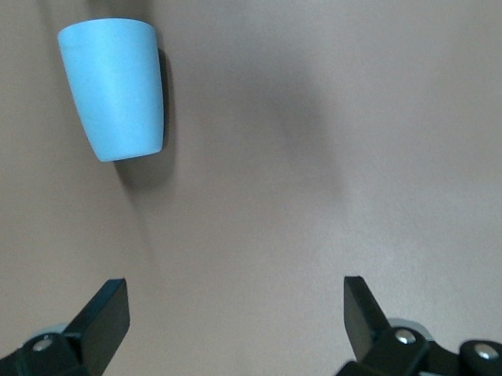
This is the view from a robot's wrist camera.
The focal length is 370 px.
Input: I need to line up with the light-blue cup @ (110, 54). How far sideways?
Output: left: 0.104 metres
